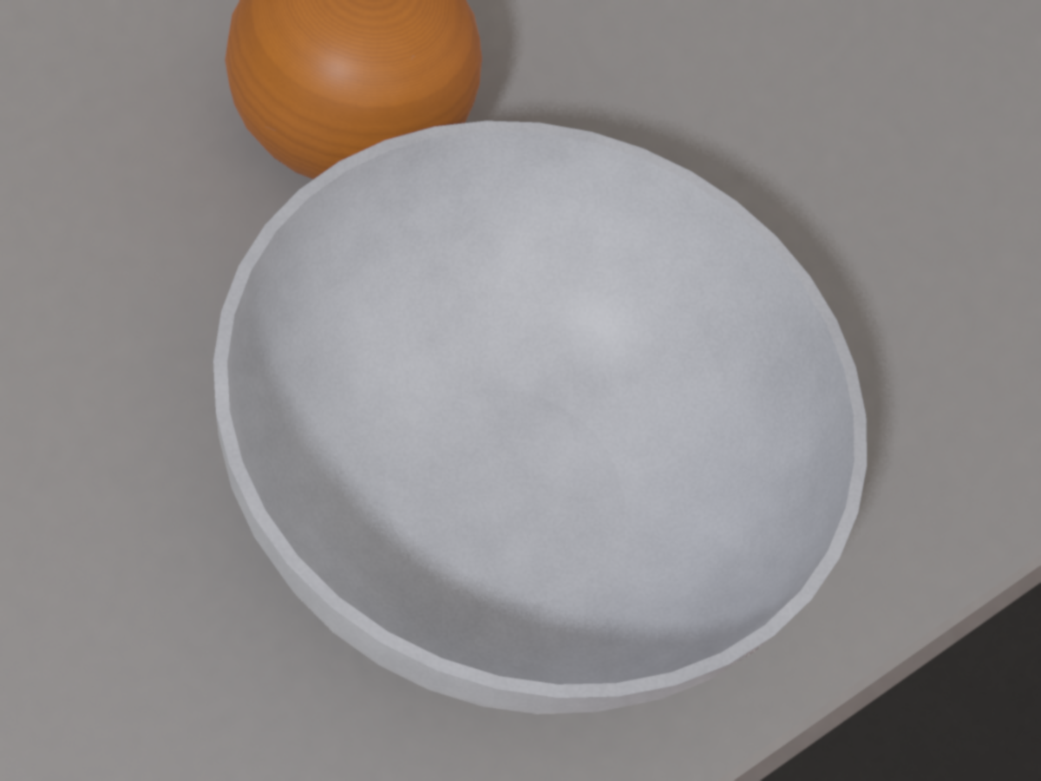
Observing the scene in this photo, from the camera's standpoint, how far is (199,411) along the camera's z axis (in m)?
0.571

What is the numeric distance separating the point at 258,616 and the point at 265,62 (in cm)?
13.6

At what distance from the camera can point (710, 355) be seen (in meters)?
0.583

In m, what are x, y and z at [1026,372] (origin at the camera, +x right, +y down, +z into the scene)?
(0.136, -0.005, 0.627)

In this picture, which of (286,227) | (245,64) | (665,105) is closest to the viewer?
(286,227)

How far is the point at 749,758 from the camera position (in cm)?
55.3

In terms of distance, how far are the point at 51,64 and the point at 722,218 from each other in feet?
0.605

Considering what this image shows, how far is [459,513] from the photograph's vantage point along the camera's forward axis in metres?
0.566

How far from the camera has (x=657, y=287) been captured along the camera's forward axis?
587 millimetres

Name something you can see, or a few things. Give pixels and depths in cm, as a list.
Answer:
- bowl (537, 416): 58.5 cm

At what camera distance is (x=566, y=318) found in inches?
23.32

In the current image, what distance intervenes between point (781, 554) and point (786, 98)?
166 mm

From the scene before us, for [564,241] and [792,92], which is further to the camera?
[792,92]

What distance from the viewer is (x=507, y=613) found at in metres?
0.555

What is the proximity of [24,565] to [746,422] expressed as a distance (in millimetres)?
177

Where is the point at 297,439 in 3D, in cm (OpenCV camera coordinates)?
(-5.3, 1.2, 55.6)

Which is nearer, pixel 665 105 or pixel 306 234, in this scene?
pixel 306 234

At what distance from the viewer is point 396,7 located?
1.875 ft
